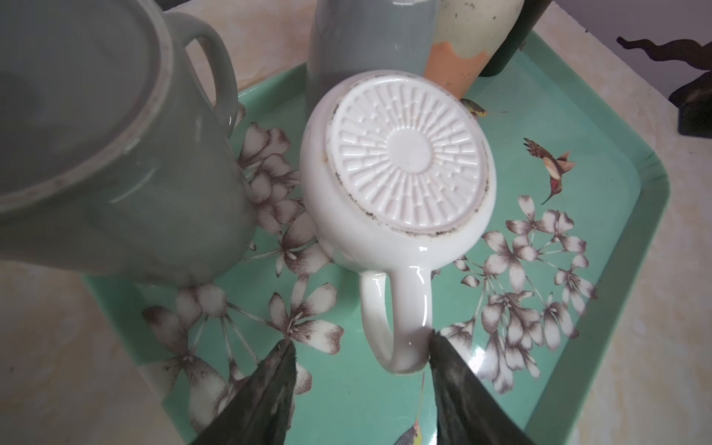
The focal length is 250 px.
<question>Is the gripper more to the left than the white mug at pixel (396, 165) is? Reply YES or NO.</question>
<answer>YES.</answer>
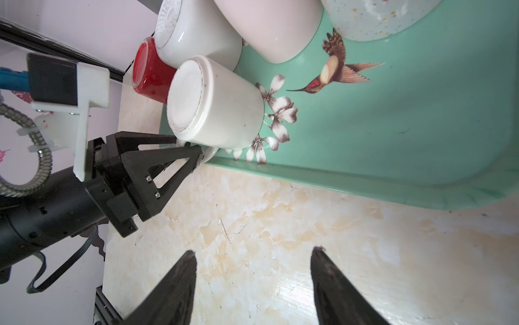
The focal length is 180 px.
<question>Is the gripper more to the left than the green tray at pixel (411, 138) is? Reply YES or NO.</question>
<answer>YES.</answer>
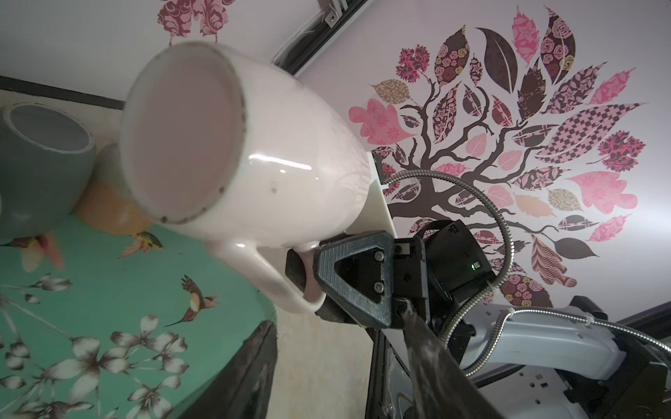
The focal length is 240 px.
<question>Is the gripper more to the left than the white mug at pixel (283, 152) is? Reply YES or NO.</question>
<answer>NO.</answer>
